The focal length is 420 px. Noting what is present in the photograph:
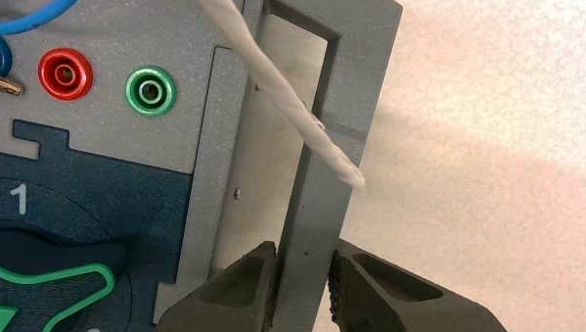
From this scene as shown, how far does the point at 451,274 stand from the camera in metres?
0.234

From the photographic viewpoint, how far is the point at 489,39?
0.669 ft

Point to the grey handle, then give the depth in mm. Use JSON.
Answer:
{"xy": [311, 190], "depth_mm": 124}

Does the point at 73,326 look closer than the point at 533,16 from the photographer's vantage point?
Yes

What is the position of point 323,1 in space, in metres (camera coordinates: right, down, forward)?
(0.008, -0.044, 0.112)

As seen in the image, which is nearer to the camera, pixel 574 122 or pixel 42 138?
pixel 42 138

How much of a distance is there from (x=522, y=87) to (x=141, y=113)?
0.184m

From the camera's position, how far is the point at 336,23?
0.113m

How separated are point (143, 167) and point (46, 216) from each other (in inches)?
1.37

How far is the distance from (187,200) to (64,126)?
41 mm

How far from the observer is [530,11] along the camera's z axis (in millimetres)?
201

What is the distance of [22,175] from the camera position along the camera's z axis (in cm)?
12.1

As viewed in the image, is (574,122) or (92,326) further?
(574,122)

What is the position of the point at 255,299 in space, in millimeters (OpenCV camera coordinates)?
(-8, 29, 89)

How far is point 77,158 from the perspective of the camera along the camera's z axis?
0.393ft

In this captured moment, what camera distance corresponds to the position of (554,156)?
21.9cm

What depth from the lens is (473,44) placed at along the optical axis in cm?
20.4

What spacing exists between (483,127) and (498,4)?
5.8 centimetres
